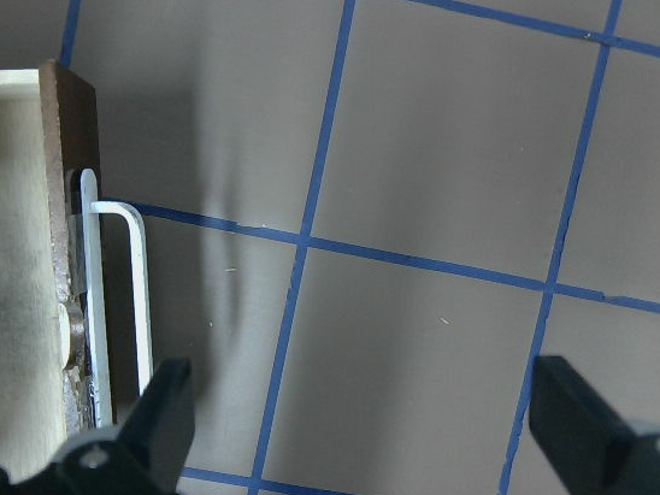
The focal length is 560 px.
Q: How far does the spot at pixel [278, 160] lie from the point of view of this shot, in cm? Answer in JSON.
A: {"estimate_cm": 50.8}
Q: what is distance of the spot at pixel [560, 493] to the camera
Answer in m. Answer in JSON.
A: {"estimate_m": 0.558}
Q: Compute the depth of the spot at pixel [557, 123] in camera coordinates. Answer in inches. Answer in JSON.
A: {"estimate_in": 20.2}
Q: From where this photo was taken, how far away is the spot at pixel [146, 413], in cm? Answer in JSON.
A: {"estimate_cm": 12.0}
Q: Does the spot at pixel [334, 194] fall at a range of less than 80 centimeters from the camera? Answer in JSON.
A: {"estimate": true}
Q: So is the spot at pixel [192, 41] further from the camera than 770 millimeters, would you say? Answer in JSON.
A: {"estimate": false}
